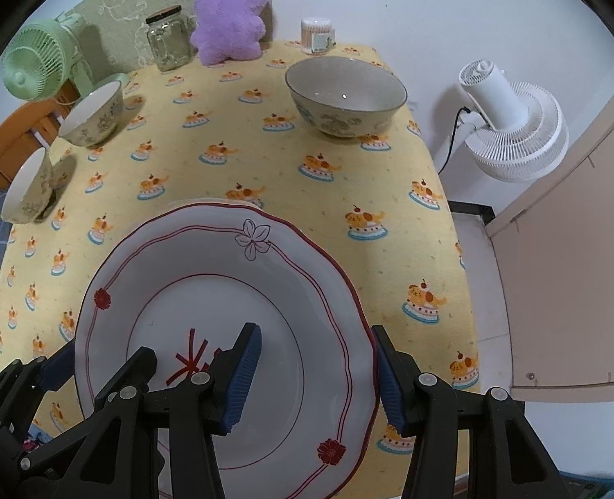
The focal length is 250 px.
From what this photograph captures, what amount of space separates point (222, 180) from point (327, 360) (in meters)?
0.207

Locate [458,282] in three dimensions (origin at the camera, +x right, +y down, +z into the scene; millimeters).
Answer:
(144, 29, 208)

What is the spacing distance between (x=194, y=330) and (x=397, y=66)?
65.3cm

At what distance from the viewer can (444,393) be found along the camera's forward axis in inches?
2.45

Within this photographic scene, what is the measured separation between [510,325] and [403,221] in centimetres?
114.9

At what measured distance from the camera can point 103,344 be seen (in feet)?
0.368

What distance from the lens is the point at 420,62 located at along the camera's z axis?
43.8 cm

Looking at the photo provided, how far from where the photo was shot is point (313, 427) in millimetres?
97

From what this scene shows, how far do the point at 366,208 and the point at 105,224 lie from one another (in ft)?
0.944

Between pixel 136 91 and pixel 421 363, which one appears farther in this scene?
pixel 136 91

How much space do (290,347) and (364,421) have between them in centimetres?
5.1

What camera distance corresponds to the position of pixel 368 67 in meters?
0.240

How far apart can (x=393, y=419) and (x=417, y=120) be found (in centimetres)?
75.8

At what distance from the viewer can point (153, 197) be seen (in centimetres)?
23.4

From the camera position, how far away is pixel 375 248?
8.55 inches

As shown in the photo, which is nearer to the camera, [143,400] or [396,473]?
[143,400]

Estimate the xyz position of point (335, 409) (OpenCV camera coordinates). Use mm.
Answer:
(12, 70, 94)

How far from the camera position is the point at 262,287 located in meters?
0.126

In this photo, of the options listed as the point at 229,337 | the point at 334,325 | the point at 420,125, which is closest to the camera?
the point at 334,325

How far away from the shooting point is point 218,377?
0.251 feet

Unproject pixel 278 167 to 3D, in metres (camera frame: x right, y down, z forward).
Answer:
(-0.029, -0.084, 0.249)

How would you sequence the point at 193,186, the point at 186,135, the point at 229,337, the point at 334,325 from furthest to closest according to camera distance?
the point at 186,135 → the point at 193,186 → the point at 229,337 → the point at 334,325

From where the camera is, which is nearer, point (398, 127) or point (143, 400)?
point (143, 400)
